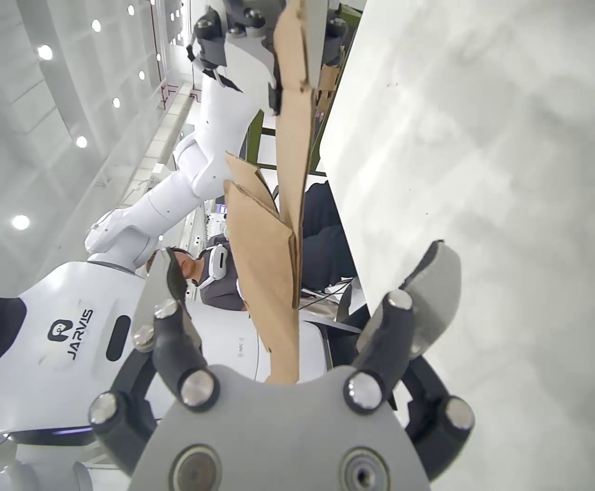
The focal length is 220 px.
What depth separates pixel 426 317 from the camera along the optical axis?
72 millimetres

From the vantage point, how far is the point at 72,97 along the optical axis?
3765 mm

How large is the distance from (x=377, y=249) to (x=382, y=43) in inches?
12.91

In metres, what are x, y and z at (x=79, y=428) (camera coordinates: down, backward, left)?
(0.279, -0.274, 0.300)

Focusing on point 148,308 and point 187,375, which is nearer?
point 187,375

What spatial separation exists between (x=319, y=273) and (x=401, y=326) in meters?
0.73

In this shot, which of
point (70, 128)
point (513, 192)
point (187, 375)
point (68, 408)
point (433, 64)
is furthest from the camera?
point (70, 128)

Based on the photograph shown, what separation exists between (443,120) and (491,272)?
0.547 ft

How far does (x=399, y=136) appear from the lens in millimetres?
300

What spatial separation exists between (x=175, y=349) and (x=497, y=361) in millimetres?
247

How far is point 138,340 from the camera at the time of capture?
74 mm

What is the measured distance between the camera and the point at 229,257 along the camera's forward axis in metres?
1.05

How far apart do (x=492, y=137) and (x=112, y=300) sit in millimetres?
538

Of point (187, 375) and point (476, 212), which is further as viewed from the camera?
point (476, 212)

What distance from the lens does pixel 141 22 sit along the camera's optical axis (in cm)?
506.6

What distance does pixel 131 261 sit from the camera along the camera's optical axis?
494 millimetres

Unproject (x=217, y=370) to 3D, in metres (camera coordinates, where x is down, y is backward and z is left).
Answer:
(0.039, -0.061, 0.020)

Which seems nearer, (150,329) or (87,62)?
(150,329)

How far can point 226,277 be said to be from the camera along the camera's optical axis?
1.04 meters

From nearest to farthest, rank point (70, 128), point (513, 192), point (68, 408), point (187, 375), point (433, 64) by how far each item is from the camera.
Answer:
point (187, 375)
point (513, 192)
point (433, 64)
point (68, 408)
point (70, 128)

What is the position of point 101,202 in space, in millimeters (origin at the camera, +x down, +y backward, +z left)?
(-686, -4670, 4124)

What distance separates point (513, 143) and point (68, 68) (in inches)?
240.73

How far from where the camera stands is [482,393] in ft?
0.58
